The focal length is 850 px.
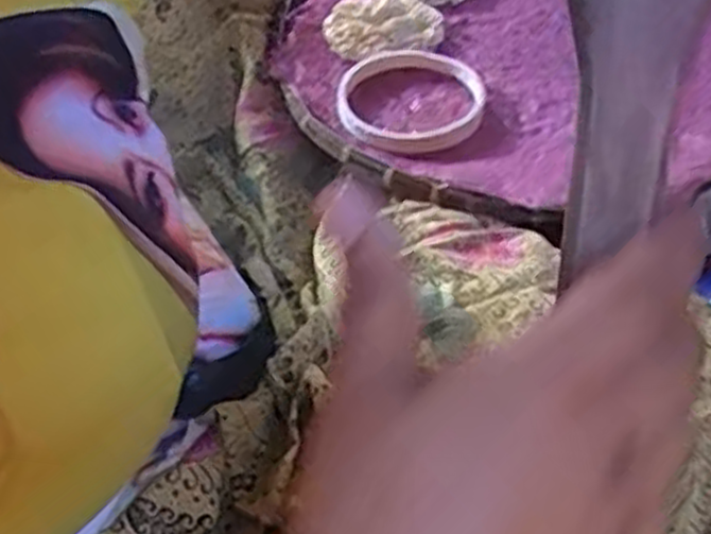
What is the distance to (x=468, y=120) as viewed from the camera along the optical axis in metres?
0.515

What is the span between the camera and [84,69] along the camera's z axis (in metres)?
0.292

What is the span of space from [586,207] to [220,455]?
0.650 feet

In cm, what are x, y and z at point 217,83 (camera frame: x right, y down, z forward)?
(-8.9, -11.7, 54.7)

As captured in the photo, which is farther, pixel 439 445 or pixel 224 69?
pixel 224 69

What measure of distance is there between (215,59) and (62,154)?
0.292 metres

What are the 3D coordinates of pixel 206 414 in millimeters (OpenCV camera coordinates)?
(-65, 64, 364)

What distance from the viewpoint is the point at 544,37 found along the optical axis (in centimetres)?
56.9

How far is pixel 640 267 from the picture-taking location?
204mm

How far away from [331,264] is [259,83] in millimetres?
151

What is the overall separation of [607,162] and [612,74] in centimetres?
2.2

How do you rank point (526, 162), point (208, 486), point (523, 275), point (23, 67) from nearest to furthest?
point (23, 67), point (208, 486), point (523, 275), point (526, 162)

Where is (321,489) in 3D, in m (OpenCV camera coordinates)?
(-0.008, 0.050, 0.189)

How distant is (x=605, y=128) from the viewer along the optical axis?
0.700 feet

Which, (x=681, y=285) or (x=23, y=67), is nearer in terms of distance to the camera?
(x=681, y=285)

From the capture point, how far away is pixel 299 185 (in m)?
0.527

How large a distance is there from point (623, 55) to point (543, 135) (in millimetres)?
296

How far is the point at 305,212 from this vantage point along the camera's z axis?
510 millimetres

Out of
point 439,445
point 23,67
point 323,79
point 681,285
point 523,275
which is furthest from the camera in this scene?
point 323,79

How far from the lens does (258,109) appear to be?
1.737ft

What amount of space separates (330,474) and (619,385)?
0.220ft

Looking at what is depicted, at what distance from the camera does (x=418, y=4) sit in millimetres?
580

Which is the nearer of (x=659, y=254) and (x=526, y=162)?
(x=659, y=254)
